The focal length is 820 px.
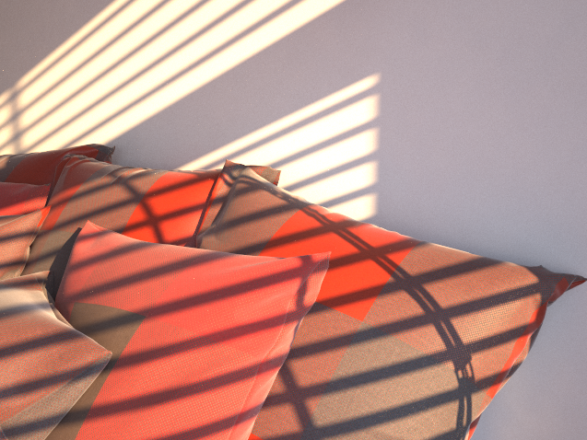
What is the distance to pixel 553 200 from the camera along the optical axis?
1.53 m

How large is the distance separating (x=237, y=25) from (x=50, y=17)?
2.87 ft

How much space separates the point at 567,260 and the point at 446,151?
1.04ft

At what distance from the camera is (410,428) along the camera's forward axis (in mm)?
1345

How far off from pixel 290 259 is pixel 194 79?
0.98 m

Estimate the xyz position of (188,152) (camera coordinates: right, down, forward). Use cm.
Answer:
(-29, -18, 221)

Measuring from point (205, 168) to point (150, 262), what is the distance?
72 cm

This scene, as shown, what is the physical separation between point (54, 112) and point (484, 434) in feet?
5.59

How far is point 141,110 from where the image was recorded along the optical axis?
7.62ft

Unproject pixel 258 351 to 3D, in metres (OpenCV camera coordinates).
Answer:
(-0.06, 0.21, 1.28)

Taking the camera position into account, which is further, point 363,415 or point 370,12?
point 370,12

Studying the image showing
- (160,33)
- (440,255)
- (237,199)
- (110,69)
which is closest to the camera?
(440,255)

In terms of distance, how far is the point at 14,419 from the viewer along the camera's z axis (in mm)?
1306

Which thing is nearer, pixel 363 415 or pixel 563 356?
pixel 363 415

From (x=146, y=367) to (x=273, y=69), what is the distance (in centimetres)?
91

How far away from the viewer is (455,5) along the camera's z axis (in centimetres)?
161

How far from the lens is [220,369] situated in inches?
49.5

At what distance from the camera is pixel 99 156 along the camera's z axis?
231 centimetres

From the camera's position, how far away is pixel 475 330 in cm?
140

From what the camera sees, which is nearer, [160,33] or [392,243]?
[392,243]

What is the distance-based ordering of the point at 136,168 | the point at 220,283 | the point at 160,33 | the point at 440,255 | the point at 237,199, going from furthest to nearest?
1. the point at 160,33
2. the point at 136,168
3. the point at 237,199
4. the point at 440,255
5. the point at 220,283

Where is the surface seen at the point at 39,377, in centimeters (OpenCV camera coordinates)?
(-42, 26, 130)

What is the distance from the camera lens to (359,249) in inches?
59.7
